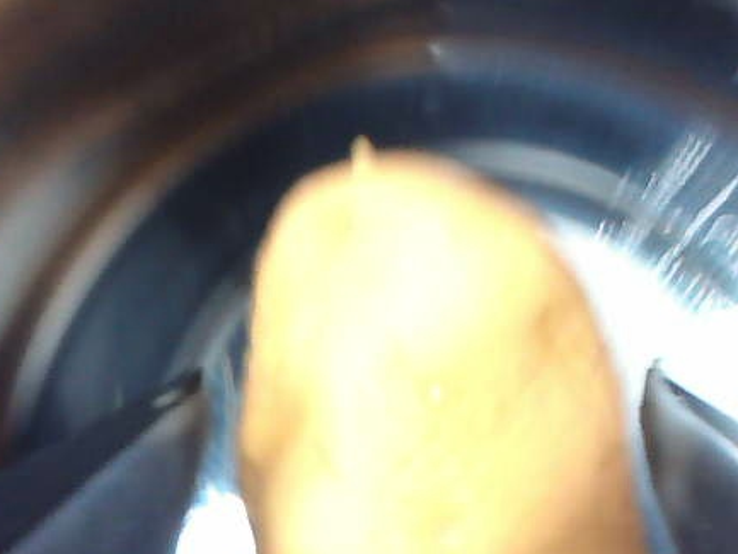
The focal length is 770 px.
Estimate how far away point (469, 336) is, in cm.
10.6
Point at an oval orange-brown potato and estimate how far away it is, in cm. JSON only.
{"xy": [433, 432], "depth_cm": 10.1}
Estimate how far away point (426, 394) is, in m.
0.103
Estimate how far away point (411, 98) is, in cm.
17.4
